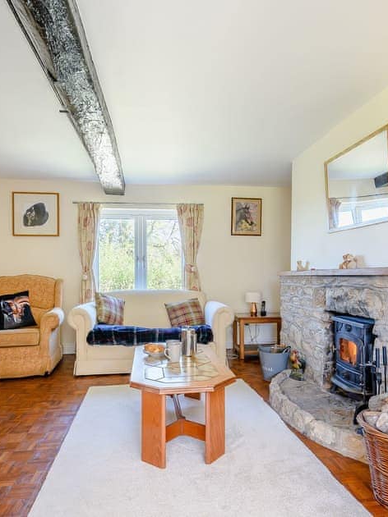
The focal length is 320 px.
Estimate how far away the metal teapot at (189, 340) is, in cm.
242.2
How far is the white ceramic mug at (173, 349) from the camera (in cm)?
231.2
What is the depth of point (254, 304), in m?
4.31
